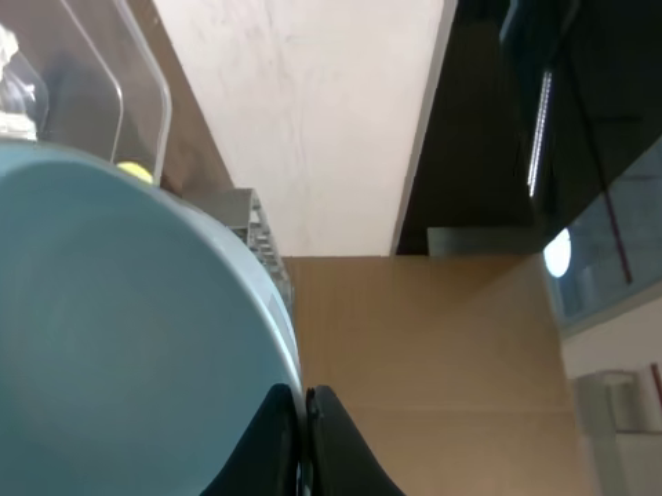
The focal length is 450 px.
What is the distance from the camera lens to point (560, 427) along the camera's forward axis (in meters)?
1.065

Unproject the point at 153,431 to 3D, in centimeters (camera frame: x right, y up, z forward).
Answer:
(-5.6, -5.9, 13.7)

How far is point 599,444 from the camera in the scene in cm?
239.4

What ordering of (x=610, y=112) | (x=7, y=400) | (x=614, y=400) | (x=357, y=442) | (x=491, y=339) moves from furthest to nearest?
(x=614, y=400)
(x=610, y=112)
(x=491, y=339)
(x=7, y=400)
(x=357, y=442)

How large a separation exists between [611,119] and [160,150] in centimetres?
134.6

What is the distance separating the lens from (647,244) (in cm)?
188.3

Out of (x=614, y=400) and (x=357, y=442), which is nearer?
(x=357, y=442)

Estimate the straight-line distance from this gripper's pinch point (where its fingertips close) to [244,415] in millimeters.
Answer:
41

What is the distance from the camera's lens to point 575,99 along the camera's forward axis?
4.046 ft

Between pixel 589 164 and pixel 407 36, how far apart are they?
3.342 ft

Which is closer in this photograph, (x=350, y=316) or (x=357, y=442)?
(x=357, y=442)

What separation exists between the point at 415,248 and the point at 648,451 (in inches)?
68.97

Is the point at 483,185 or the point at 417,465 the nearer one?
the point at 417,465

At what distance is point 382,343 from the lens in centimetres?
115.0

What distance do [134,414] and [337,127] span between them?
0.677 metres

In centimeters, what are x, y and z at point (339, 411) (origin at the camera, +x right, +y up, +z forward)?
(0.1, -2.9, 7.9)

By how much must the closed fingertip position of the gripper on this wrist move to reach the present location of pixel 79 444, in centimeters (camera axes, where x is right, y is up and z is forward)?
(-7.0, -2.7, 3.8)

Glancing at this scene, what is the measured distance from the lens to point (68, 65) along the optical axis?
0.282 meters

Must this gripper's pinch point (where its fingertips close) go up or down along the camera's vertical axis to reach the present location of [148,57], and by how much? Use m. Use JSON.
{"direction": "up", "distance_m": 0.157}

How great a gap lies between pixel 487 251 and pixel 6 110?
3.960ft

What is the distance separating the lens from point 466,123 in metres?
1.237

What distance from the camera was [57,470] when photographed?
12.7 cm

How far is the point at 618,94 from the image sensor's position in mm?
1221

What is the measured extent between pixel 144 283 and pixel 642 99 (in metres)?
1.461

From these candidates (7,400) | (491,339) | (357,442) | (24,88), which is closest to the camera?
(357,442)

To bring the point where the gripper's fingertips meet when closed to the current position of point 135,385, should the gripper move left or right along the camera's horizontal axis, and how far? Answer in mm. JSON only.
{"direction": "left", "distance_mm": 53}

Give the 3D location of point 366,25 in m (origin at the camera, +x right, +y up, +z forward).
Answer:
(0.044, 0.284, 0.574)
